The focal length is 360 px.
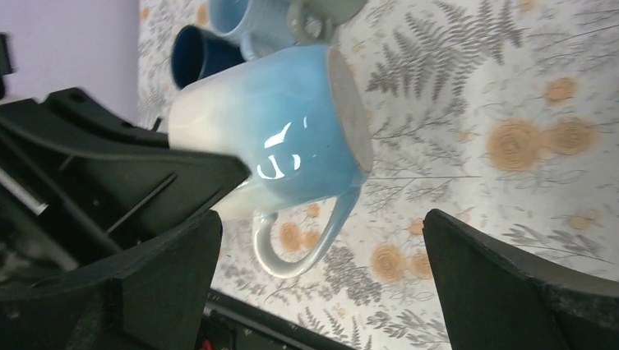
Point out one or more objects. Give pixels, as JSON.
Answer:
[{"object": "dark blue cup", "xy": [197, 55]}, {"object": "light blue cup", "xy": [247, 6]}]

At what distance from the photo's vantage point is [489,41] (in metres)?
0.310

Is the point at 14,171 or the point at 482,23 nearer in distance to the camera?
the point at 14,171

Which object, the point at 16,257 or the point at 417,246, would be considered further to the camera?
the point at 417,246

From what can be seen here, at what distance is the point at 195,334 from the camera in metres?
0.123

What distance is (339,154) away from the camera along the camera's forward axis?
16.7cm

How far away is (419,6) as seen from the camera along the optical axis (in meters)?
0.354

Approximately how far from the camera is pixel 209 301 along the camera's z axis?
0.596 metres

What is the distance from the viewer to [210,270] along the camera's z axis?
0.137 meters

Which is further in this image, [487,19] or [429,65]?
[429,65]

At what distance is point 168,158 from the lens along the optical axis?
17.6 centimetres

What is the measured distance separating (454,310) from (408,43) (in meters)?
0.311

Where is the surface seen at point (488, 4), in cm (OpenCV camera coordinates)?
(16.1, -15.4, 31.1)

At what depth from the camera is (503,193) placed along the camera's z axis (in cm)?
30.4

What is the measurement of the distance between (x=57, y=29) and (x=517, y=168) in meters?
0.837

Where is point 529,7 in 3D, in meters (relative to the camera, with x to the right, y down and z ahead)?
(0.186, -0.141, 0.289)

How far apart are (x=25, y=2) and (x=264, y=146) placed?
775 millimetres

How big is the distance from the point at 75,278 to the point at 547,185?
0.320m
